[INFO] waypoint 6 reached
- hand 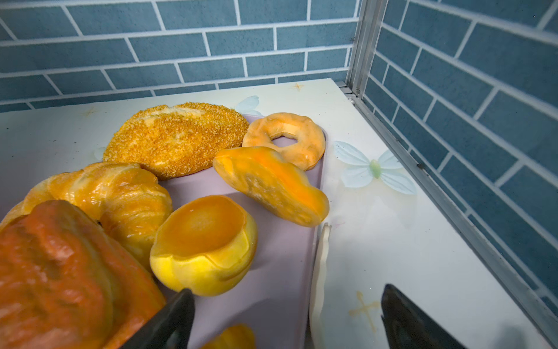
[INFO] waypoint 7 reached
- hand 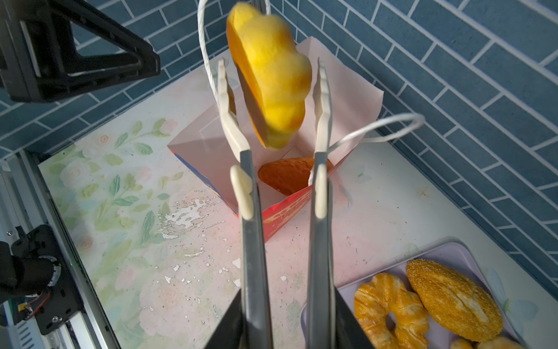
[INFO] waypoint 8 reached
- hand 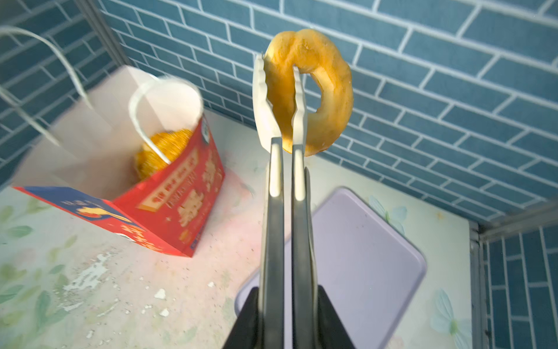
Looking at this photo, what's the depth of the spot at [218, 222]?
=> That's 48.4 cm.
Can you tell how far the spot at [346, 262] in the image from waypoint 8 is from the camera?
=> Depth: 44.7 cm.
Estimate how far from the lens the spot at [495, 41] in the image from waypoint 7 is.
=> 27.2 cm, roughly.
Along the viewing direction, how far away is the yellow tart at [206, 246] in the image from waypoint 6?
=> It's about 12.0 cm away.
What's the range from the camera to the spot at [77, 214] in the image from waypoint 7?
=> The camera is 45.6 cm from the spot at [77, 214] in the image from waypoint 7.
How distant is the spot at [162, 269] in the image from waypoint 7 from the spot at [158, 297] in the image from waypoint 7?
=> ~4.9 cm
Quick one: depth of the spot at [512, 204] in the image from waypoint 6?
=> Looks like 20.2 cm.
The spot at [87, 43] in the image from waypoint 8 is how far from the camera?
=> I'd say 60.6 cm.
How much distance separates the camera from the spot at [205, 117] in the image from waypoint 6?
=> It's roughly 24.1 cm from the lens.
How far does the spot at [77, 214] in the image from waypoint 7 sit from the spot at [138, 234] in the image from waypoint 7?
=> I get 15.1 cm.
